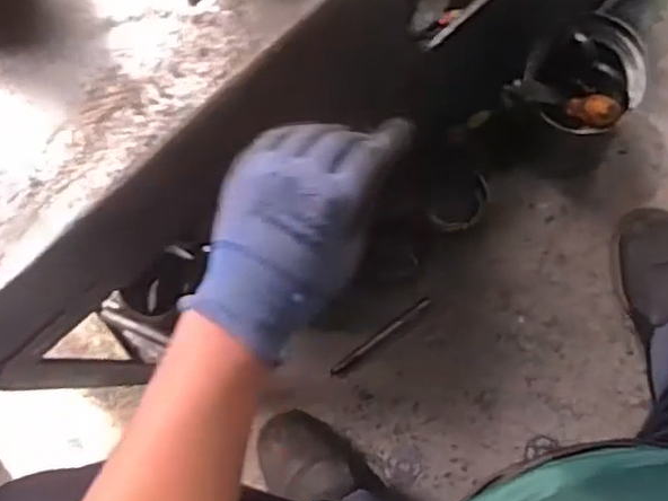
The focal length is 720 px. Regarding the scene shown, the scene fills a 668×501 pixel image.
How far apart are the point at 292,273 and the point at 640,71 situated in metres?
0.48

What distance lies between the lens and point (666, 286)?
2.475 ft

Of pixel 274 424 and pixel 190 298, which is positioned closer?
pixel 190 298

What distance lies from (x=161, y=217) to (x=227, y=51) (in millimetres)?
326

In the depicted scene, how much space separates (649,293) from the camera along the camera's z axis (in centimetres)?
76.8

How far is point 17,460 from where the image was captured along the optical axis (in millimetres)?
984

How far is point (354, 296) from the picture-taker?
2.872 feet

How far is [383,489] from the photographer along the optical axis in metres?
0.86

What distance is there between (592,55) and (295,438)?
0.52 m

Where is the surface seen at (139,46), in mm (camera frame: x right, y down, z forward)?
(-129, -133, 513)

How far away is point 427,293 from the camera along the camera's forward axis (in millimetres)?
864

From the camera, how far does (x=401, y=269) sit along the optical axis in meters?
0.83

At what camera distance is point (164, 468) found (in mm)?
397

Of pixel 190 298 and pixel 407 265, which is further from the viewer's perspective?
pixel 407 265

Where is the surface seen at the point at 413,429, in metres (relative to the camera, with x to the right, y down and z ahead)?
(0.100, 0.223, 0.864)

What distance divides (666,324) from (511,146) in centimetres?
27.0

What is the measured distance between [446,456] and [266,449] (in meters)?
0.22

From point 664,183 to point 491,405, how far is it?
1.115 ft

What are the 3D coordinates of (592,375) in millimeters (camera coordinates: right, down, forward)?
(313, 152, 835)

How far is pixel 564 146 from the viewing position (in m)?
0.85
